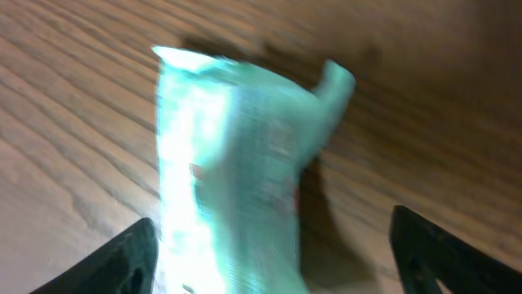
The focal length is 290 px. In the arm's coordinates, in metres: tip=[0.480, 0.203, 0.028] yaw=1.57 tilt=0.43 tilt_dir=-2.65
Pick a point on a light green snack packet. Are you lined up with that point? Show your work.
Light green snack packet: at (245, 127)
Where the gripper would land: (274, 217)
Gap right in the image ≈ -0.011 m
Gap up in the image ≈ 0.035 m
Image right, in the arm's axes = (cos(yaw), sin(yaw)) = (cos(1.57), sin(1.57)) = (0.001, 1.000)
Image up, in the arm's axes = (-sin(yaw), cos(yaw)) = (-1.000, 0.001)
Move = gap right × image right + gap up × image up = -0.011 × (0.001, 1.000) + 0.035 × (-1.000, 0.001) = (-0.035, -0.011) m
Goal = tip + move = (0.480, 0.203) + (-0.035, -0.011) = (0.445, 0.192) m
Length of the move = √((-0.035)² + (-0.011)²) = 0.037 m
Lined up (within 0.02 m)? 0.037 ≥ 0.02, so no
